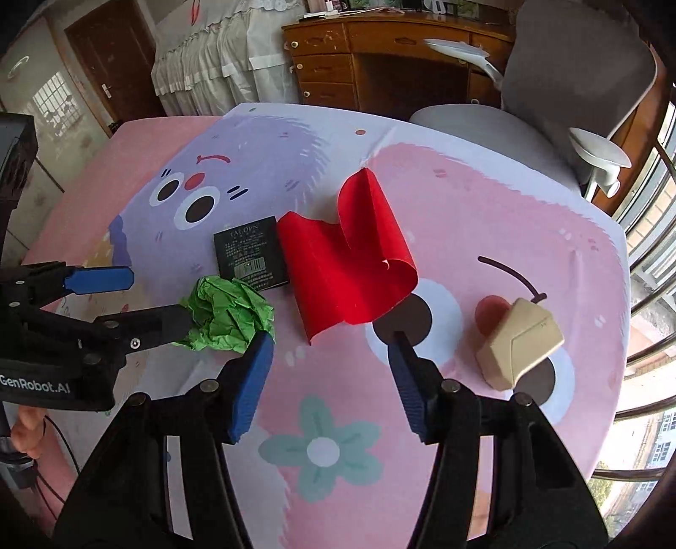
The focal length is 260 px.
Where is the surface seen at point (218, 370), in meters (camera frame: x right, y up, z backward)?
(-0.085, -0.077, -0.171)

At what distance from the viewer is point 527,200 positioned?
204 millimetres

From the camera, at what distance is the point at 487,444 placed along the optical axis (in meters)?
0.116

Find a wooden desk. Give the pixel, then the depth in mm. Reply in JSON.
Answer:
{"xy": [380, 47], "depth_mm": 759}

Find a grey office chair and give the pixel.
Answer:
[562, 85]

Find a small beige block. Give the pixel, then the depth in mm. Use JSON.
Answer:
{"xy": [518, 349], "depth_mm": 122}

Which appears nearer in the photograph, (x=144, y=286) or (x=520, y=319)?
(x=520, y=319)

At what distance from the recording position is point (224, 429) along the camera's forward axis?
2.46 inches

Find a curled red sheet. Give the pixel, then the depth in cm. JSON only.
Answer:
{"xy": [347, 262], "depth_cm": 17.2}

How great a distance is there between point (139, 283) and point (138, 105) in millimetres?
3581

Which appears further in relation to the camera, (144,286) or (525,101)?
(525,101)

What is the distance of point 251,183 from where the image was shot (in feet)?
0.895

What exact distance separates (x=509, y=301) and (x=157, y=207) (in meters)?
0.414

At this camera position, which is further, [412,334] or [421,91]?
[421,91]

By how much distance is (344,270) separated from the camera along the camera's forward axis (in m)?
0.169

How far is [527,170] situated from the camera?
0.225 metres

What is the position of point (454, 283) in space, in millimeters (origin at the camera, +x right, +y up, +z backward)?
(91, -12, -177)

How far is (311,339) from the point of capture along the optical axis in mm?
175

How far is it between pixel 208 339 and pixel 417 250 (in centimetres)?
16.5

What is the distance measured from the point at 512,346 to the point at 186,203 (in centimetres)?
35.6

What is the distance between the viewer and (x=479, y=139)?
0.541m
